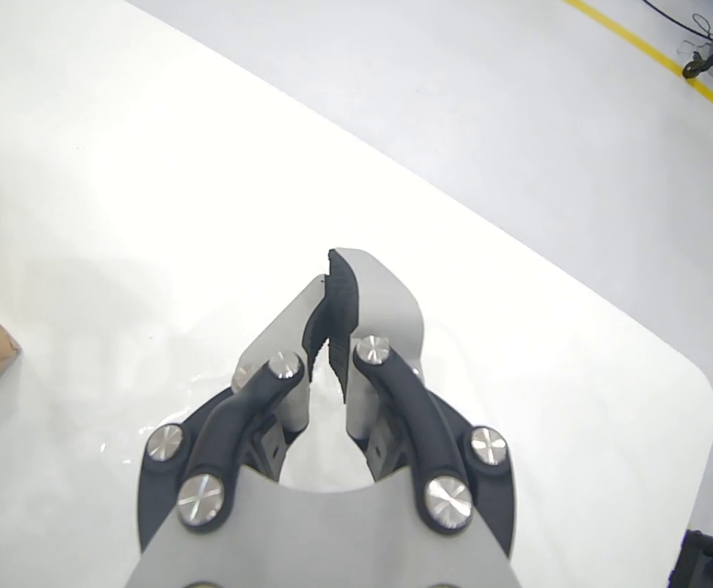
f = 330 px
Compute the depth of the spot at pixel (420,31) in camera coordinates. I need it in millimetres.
roughly 1076 mm
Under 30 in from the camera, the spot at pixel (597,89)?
no
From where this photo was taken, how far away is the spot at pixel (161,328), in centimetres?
roughly 16.3 cm
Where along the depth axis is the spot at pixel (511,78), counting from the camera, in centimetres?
roughly 110.4 cm
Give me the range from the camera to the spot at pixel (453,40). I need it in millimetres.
roughly 1097 mm
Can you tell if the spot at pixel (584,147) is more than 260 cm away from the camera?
no
